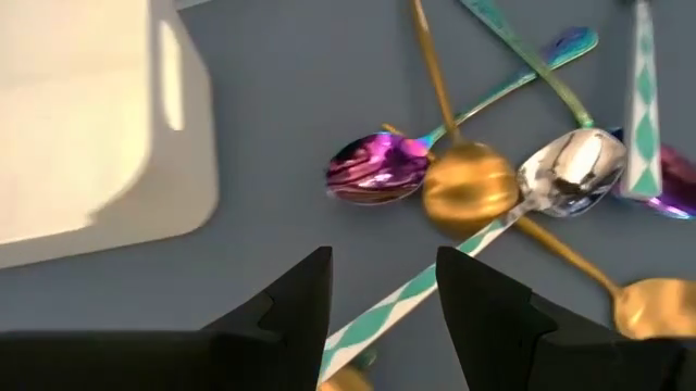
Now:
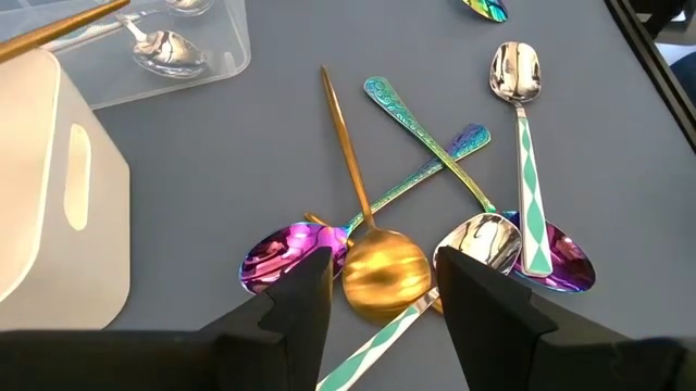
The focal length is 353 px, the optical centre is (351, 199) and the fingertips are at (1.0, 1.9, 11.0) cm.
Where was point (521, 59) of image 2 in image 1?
out of view
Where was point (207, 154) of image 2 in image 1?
[283, 60]
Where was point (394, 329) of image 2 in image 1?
[476, 243]
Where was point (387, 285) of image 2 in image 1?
[469, 200]
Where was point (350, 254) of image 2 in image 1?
[432, 167]
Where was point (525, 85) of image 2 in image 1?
out of view
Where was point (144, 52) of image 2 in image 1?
out of view
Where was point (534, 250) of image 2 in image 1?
[641, 170]
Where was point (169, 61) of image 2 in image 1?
out of view
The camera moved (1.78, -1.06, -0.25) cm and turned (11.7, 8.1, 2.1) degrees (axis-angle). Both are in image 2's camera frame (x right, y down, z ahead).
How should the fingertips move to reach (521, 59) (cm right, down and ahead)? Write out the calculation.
Match in image 1: out of view, so can't triangulate
Depth by eye ≈ 28.5 cm
Right of the camera ≈ 13.9 cm
Down from the camera ≈ -11.4 cm
Offset = (right, down, depth) - fingertips = (13.9, -11.4, 28.5) - (1.0, 1.9, 11.0) = (12.9, -13.3, 17.5) cm
Between the fingers? no
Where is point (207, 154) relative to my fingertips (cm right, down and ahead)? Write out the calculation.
Match in image 1: (283, 60)
Lens distortion: small
Corrected for the turn = (283, 60) rotated by (-11.7, -8.1, -2.1) degrees = (231, 138)
Shift in x = 231 - 207 = 24 px
Pixels from centre = 231 - 351 = -120 px
Depth = (focal length * move right - pixels from centre * move ahead) / shift = (353 * 1.78 - (-120) * (-0.25)) / 24 = (628.34 - 30) / 24 = 598.34 / 24 = 24.9 cm
Right of the camera = (x - centre x) * depth / focal length = (207 - 351) * 24.9 / 353 = -10.2 cm
Down from the camera = (y - centre y) * depth / focal length = (154 - 199) * 24.9 / 353 = -3.2 cm
Offset = (right, down, depth) - fingertips = (-10.2, -3.2, 24.9) - (1.0, 1.9, 11.0) = (-11.2, -5.1, 13.9) cm
Between the fingers? no
